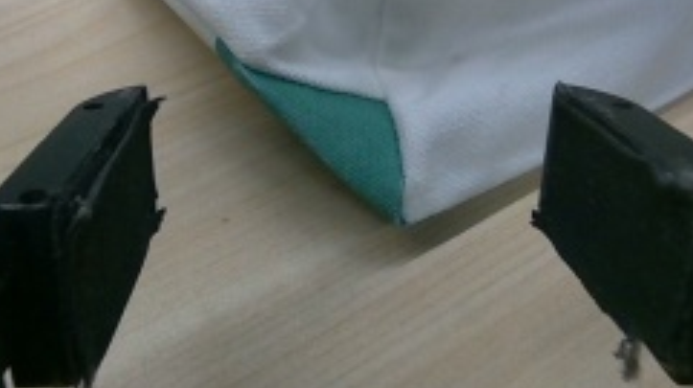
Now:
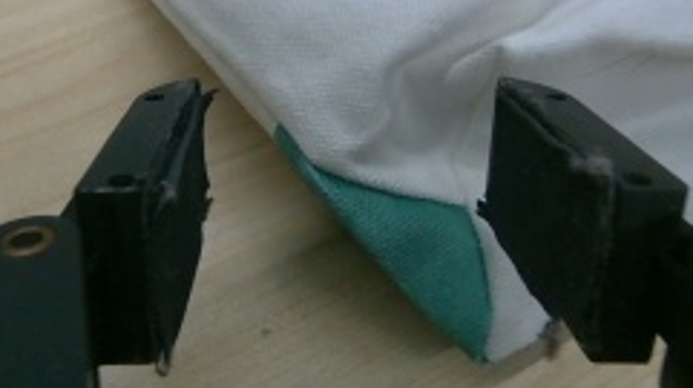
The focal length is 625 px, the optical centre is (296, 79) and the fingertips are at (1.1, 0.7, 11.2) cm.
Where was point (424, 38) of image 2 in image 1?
out of view
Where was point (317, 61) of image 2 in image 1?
out of view
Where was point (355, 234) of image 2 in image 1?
[281, 117]
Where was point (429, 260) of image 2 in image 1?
[348, 137]
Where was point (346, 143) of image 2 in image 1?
[267, 42]
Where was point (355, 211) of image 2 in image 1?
[279, 98]
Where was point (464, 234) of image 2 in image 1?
[380, 119]
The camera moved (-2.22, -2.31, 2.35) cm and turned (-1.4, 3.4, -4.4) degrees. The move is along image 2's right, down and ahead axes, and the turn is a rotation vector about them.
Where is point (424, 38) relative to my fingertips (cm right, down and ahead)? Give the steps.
Match in image 1: out of view, so can't triangulate
Depth by eye ≈ 13.6 cm
Right of the camera = (x − centre x) × depth ÷ focal length = (424 − 296) × 13.6 ÷ 625 = 2.8 cm
Down from the camera = (y − centre y) × depth ÷ focal length = (38 − 79) × 13.6 ÷ 625 = -0.9 cm
From the fingertips = (right, down, depth) − fingertips = (2.8, -0.9, 13.6) − (1.1, 0.7, 11.2) = (1.7, -1.6, 2.4) cm
Is that point where the fingertips would close? no
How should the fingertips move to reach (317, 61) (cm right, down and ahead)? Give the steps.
Match in image 1: out of view, so can't triangulate
Depth by eye ≈ 13.2 cm
Right of the camera = (x − centre x) × depth ÷ focal length = (317 − 296) × 13.2 ÷ 625 = 0.4 cm
Down from the camera = (y − centre y) × depth ÷ focal length = (61 − 79) × 13.2 ÷ 625 = -0.4 cm
From the fingertips = (right, down, depth) − fingertips = (0.4, -0.4, 13.2) − (1.1, 0.7, 11.2) = (-0.7, -1.1, 2.0) cm
Is that point where the fingertips would close? no
